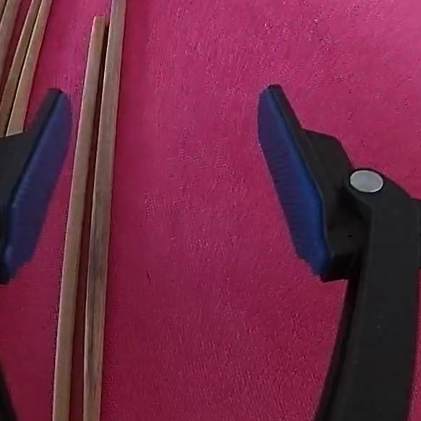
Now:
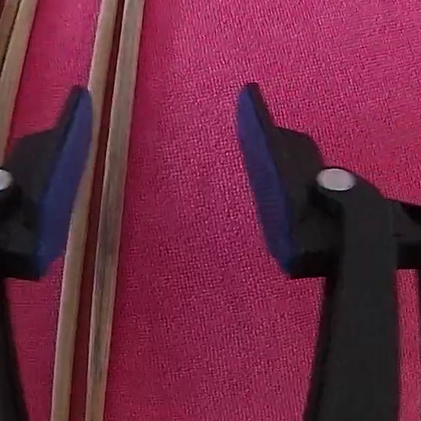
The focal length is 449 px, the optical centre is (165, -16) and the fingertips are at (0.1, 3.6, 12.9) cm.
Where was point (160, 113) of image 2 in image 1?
[136, 170]
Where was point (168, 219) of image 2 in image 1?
[148, 251]
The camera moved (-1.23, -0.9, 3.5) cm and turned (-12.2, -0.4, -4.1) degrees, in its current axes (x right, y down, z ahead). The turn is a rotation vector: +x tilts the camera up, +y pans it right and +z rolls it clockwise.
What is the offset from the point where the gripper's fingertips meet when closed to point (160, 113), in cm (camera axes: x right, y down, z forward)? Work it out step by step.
Match in image 1: (136, 170)
Lens distortion: too large to triangulate
Depth ≈ 14.4 cm
Right of the camera ≈ -0.2 cm
Down from the camera ≈ 4.3 cm
From the fingertips = (right, down, depth) − fingertips = (-0.2, 4.3, 14.4) − (0.1, 3.6, 12.9) = (-0.3, 0.7, 1.5) cm
Between the fingers? maybe
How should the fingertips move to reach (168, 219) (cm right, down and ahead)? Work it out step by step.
Match in image 1: (148, 251)
Lens distortion: too large to triangulate
Depth ≈ 12.7 cm
Right of the camera ≈ 0.1 cm
Down from the camera ≈ 7.4 cm
From the fingertips = (right, down, depth) − fingertips = (0.1, 7.4, 12.7) − (0.1, 3.6, 12.9) = (0.0, 3.8, -0.2) cm
Between the fingers? no
